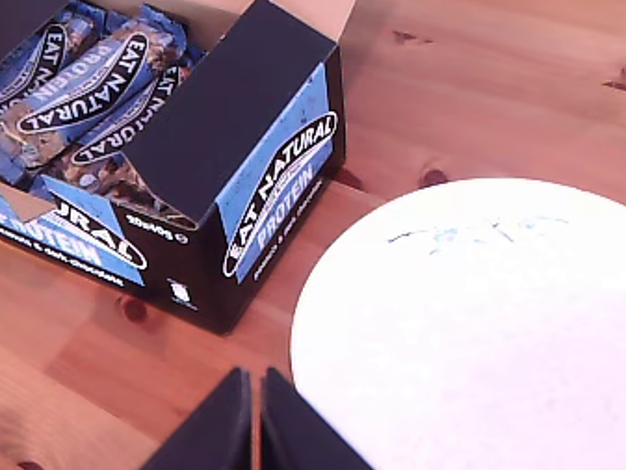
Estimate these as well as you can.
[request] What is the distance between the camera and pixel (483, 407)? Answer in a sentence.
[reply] I'd say 39.2 cm.
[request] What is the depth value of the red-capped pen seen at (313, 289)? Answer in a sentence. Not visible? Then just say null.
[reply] null
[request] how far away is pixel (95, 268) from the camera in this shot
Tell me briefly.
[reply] About 45.1 cm.
